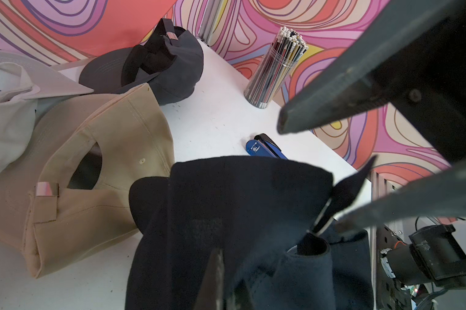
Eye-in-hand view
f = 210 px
Want the metal buckle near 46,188 closer to the image centre? Push it from which side, left or right? Answer in JSON.
Answer:
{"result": "left"}
Which way should the metal buckle slide to reach the nearer side edge of the photo, left or right? Answer in JSON.
Answer:
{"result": "left"}
Which way should the gripper move sideways to back away from the tan cap near 58,222, left or right, from the camera's view? Answer in JSON.
Answer:
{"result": "right"}
Scanning the photo from its right edge to its left, does the centre come after or before the tan cap near 58,222? Answer in JSON.
Answer:
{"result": "before"}
